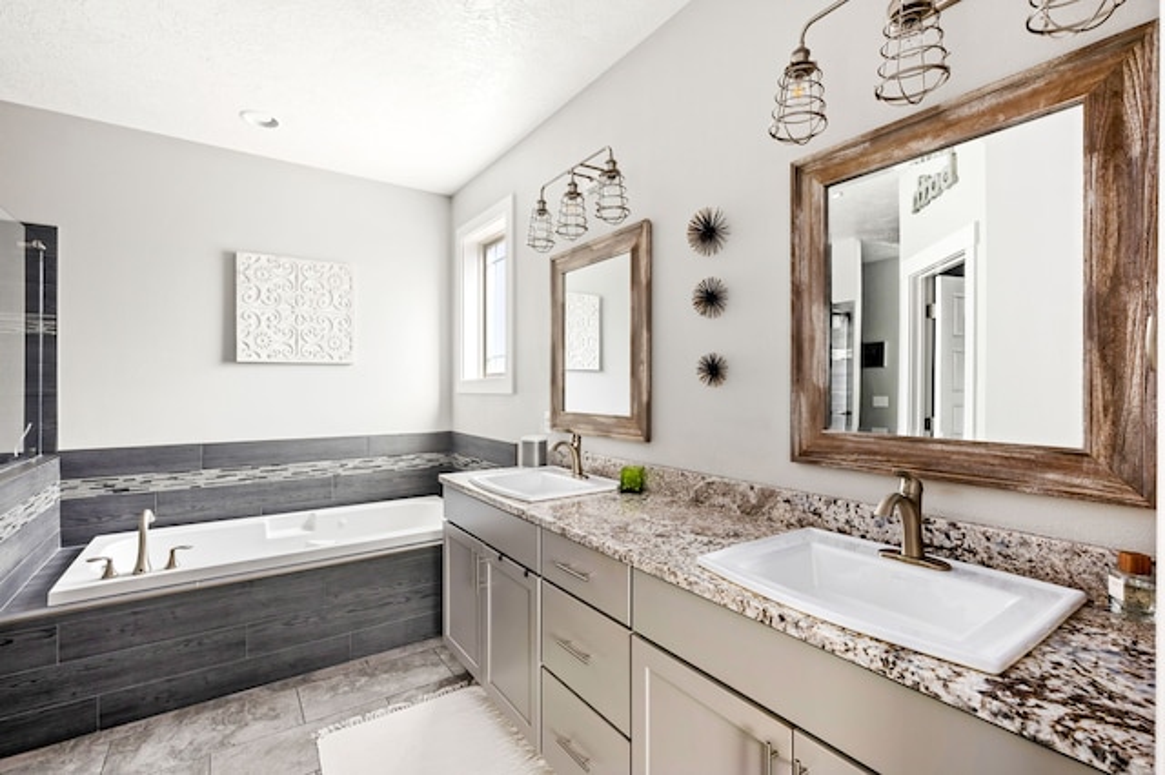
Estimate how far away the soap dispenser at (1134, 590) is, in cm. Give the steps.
Opposite edges: (1132, 551), (1132, 619)
True span ≈ 11.8 cm
Span in pixels = 619 - 551 = 68 px
Focal length ≈ 540 px
Depth = focal length · true span / span in pixels = 540 · 11.8 / 68 = 93.7 cm
